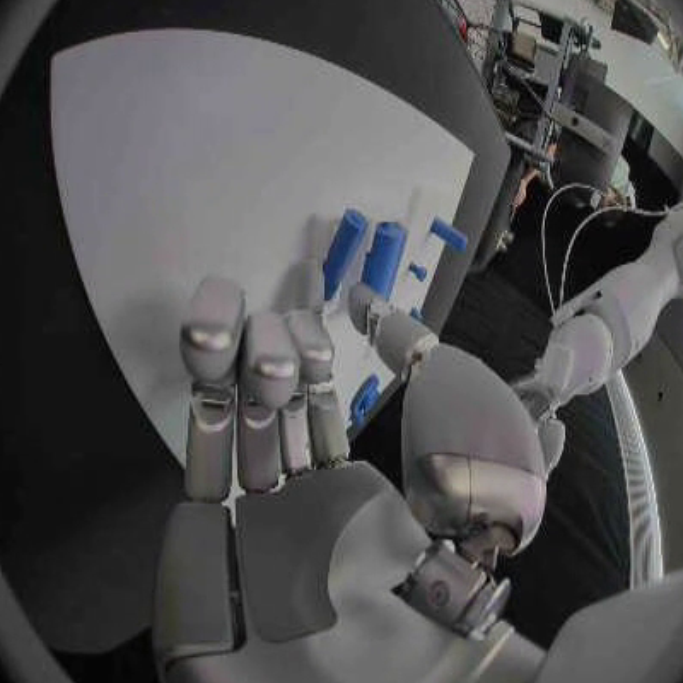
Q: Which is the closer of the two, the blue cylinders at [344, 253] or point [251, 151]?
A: point [251, 151]
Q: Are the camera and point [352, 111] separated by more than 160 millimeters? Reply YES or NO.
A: NO
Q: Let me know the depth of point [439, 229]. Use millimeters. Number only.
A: 216
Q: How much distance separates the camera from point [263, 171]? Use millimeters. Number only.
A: 86
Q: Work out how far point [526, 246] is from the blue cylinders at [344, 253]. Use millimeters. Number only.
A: 3191
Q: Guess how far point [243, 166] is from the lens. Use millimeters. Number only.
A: 78
